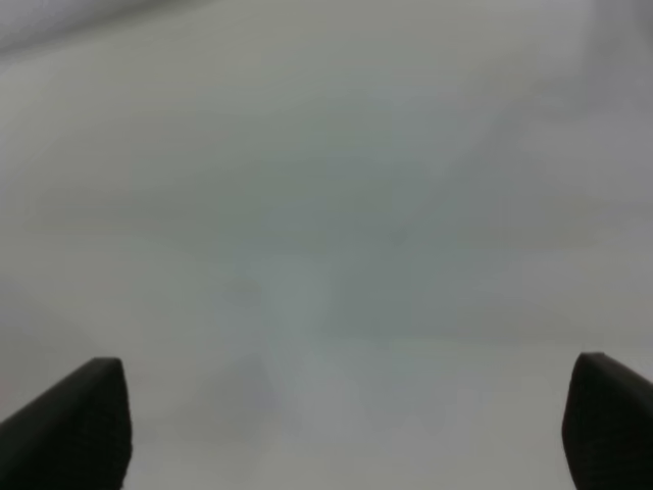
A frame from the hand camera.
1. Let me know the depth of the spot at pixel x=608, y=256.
Looks like 7.1 inches.
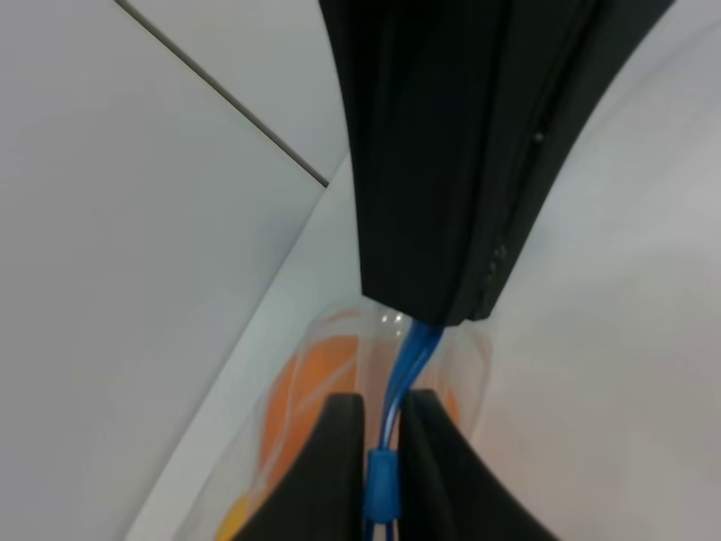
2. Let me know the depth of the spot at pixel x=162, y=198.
Looks like 16.7 inches.
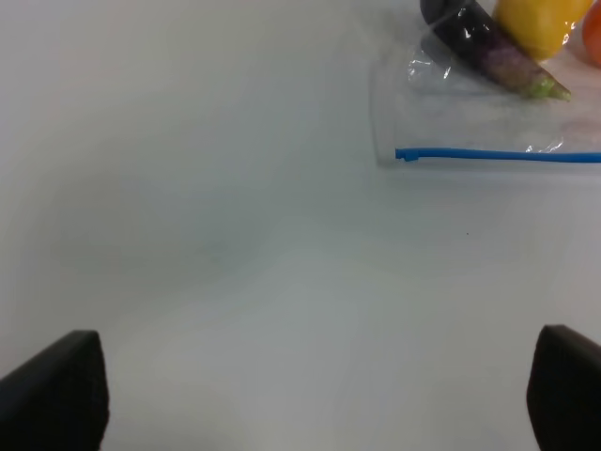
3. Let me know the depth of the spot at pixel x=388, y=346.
Looks like 14.1 inches.
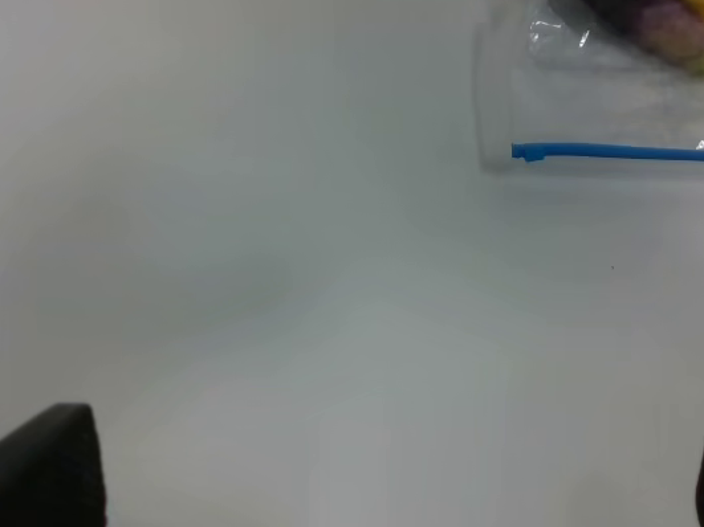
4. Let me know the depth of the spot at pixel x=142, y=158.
Looks like 17.6 inches.
